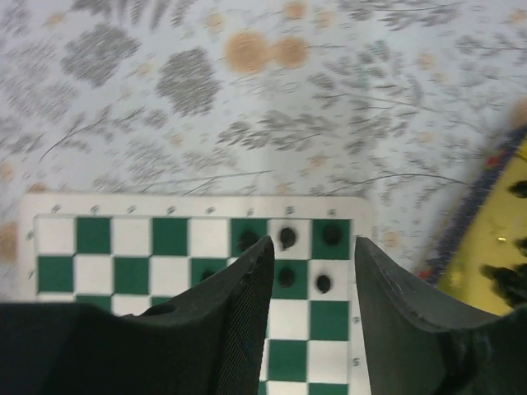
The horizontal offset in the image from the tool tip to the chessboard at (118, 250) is 18.5 centimetres to the left.
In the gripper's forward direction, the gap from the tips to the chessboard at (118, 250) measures 9.5 centimetres.
